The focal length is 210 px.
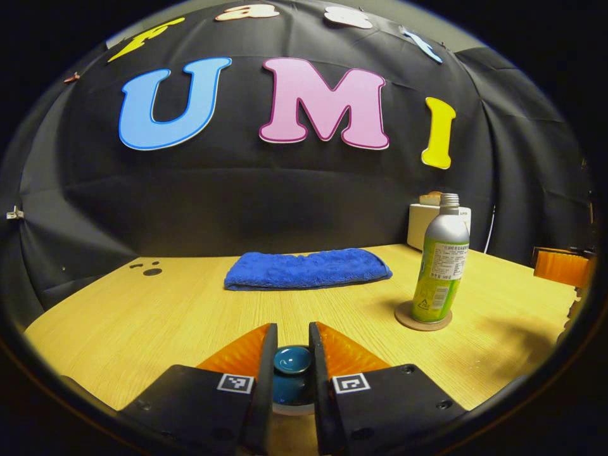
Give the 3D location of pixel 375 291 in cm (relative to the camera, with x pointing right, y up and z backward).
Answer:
(14.1, -13.8, -35.7)

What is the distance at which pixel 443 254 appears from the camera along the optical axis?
20.3 cm

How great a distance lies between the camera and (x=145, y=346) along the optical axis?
0.159 m

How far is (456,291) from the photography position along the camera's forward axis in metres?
0.209

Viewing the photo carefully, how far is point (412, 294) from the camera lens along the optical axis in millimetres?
328

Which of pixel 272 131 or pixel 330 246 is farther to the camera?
pixel 330 246

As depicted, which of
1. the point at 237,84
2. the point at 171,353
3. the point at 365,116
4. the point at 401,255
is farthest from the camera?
the point at 401,255

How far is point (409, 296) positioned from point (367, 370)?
0.305 metres

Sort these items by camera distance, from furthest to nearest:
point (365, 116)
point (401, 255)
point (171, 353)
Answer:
point (401, 255), point (365, 116), point (171, 353)

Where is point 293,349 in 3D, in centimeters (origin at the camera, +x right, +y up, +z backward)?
(-0.5, -9.0, -11.0)

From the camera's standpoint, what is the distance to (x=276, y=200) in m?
0.519

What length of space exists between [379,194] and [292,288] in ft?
1.330

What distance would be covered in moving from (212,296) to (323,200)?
388 millimetres

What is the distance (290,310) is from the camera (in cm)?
30.5

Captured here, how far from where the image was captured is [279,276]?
1.309 ft

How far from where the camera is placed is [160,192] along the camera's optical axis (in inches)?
16.90

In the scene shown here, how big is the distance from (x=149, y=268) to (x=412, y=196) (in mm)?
858

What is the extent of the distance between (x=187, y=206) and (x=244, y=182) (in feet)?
0.562

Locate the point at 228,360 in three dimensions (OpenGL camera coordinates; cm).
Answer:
(-3.9, -8.1, -8.2)

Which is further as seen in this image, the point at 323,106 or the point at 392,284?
the point at 323,106

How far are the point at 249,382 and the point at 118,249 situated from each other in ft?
2.265

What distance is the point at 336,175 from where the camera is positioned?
0.529m

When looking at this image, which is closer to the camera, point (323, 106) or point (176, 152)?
point (176, 152)
